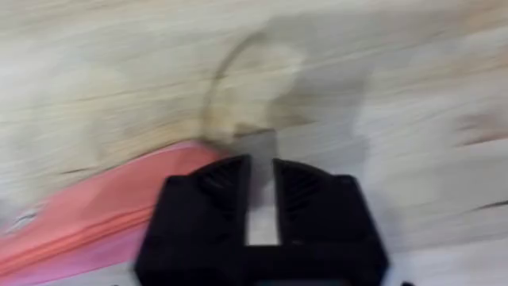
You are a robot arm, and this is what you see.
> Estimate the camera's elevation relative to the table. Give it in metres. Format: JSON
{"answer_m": 0.262}
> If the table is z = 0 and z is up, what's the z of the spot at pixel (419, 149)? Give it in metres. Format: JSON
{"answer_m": 0.000}
